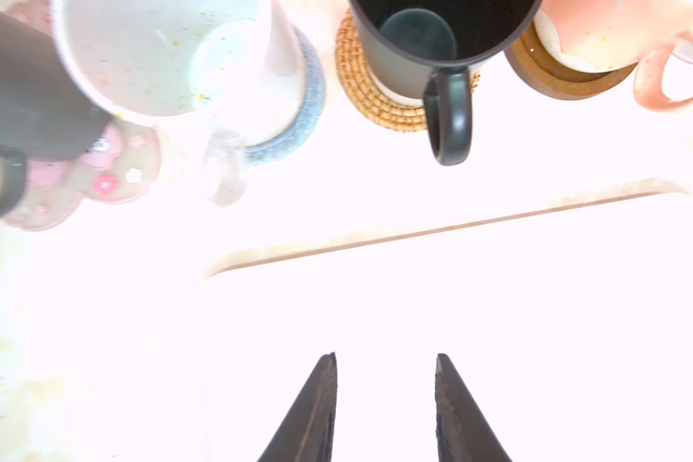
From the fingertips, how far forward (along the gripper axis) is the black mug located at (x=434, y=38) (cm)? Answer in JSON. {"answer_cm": 18.6}
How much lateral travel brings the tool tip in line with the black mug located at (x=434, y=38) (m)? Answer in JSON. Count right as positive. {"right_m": 0.034}
